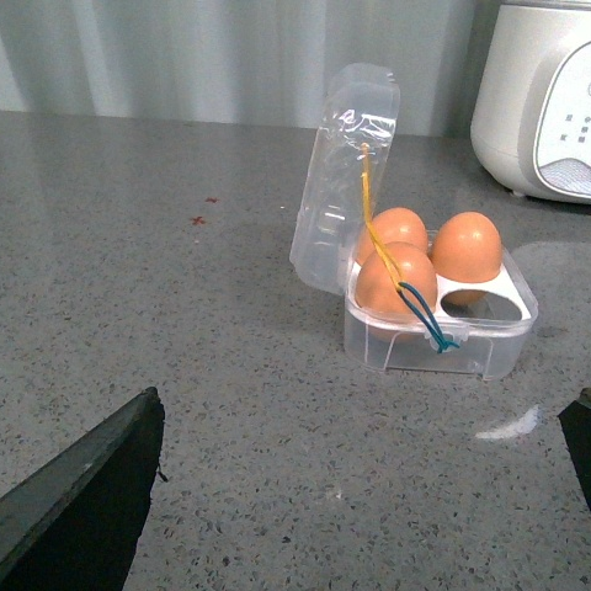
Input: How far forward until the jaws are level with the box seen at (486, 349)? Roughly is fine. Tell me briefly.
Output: That'd be 119 millimetres.
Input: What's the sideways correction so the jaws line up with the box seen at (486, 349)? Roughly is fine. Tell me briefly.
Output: Just about 73 millimetres to the right.
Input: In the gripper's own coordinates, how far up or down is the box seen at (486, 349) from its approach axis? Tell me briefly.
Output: Move the gripper 70 millimetres down.
